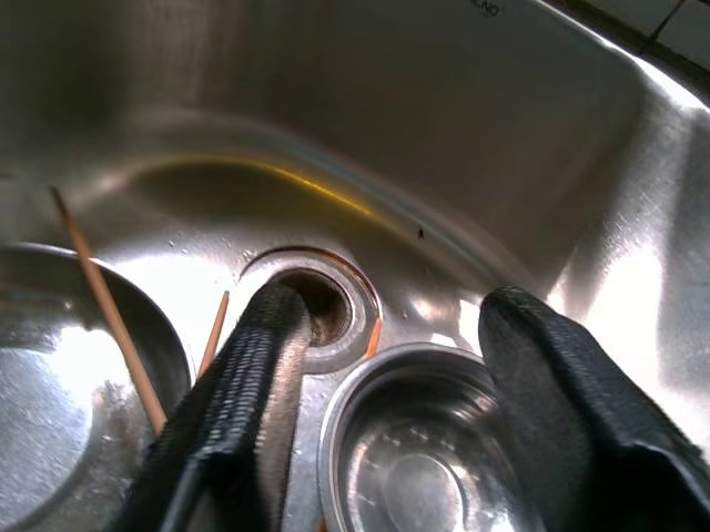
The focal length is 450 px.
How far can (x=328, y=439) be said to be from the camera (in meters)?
0.242

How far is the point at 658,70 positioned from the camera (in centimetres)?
28.6

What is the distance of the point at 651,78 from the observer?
0.929ft

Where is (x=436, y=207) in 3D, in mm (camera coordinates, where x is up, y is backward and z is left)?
(46, -390, -69)

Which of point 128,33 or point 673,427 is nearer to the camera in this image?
point 673,427

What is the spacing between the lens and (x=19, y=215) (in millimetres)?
271

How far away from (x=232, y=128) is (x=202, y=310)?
0.157m

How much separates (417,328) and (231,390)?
0.298 m

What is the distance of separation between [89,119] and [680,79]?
1.274 feet

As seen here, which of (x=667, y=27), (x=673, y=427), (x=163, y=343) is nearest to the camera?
(x=673, y=427)

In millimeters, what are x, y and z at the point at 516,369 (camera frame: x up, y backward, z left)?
(-20, -82, -29)

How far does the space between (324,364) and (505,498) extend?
5.43 inches

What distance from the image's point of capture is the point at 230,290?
309 millimetres

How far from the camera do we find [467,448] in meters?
0.287

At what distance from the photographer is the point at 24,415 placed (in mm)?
221

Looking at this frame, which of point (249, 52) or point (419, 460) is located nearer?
point (419, 460)

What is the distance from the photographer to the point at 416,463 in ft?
0.912

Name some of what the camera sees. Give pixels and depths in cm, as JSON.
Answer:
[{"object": "thin wooden stick", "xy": [104, 305], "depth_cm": 24.7}, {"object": "small steel bowl", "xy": [427, 454], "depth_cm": 28.3}, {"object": "drain", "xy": [328, 307], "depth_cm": 34.5}]
